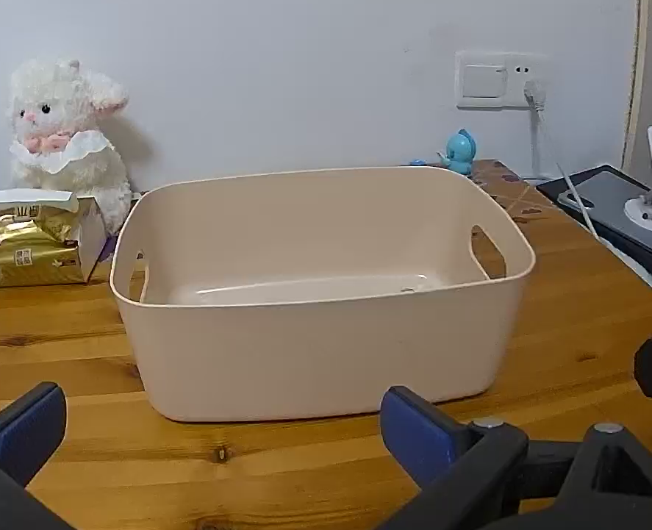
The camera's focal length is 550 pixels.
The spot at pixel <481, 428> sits 0.104 m from the camera.
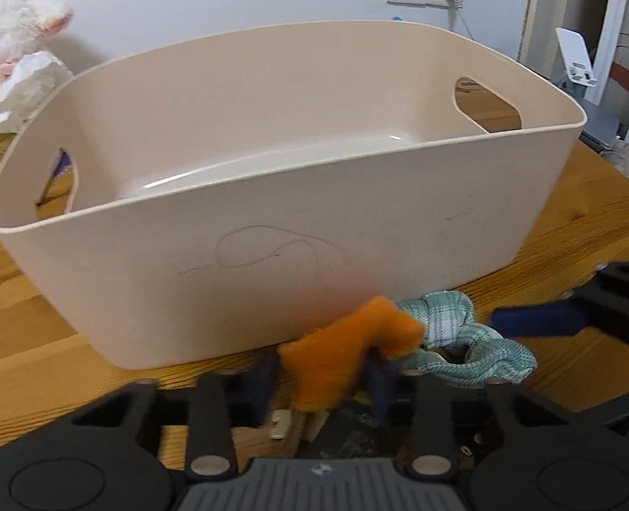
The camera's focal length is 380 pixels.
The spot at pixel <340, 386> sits 0.142 m from the camera.
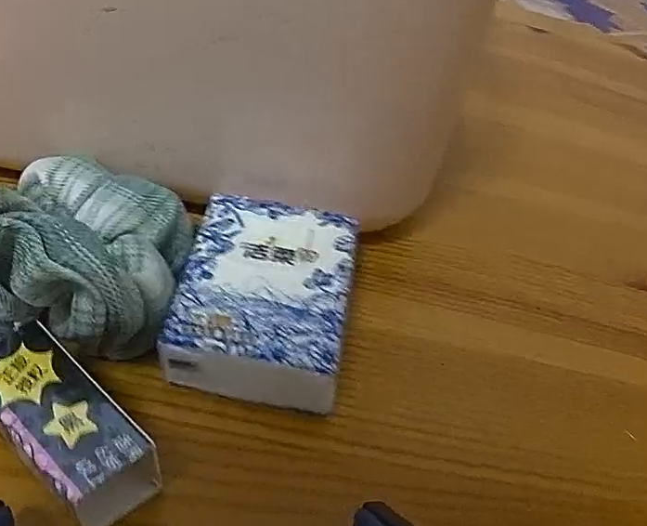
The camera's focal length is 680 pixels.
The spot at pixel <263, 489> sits 0.165 m from the camera.
